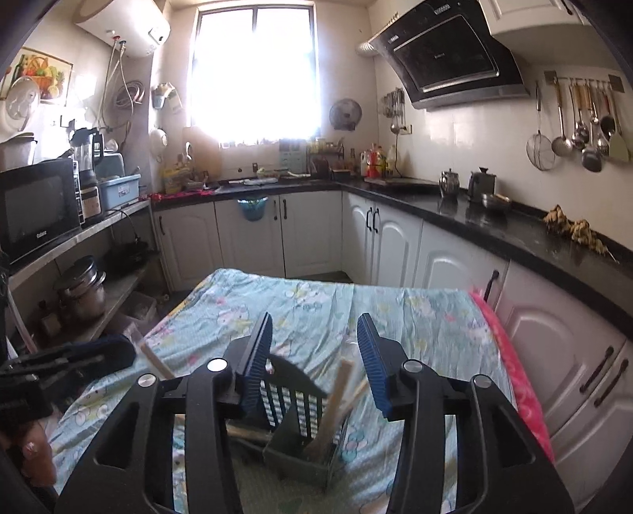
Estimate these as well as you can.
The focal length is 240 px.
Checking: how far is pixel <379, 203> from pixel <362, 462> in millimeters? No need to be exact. about 1053 mm
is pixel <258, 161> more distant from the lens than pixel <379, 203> yes
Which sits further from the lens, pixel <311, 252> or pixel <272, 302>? pixel <311, 252>
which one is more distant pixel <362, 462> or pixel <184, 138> pixel <184, 138>
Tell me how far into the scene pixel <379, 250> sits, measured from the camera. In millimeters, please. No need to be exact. about 1183 mm
